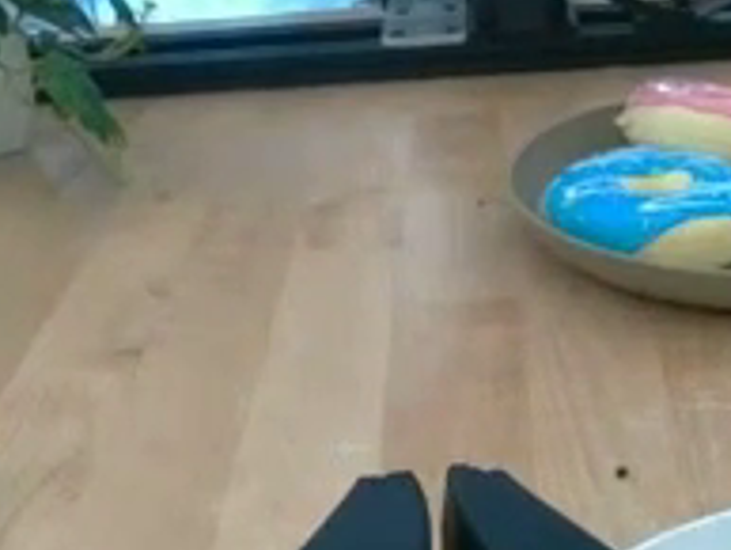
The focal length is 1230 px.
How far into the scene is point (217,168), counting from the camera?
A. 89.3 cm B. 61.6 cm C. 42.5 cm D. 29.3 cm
B
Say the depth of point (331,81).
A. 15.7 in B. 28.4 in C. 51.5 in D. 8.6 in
B
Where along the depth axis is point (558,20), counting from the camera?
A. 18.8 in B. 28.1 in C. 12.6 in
B
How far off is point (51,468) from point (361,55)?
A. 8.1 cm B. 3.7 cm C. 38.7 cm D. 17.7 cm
C
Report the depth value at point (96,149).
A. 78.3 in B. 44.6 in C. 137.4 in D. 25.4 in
D
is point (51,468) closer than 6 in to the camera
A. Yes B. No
B
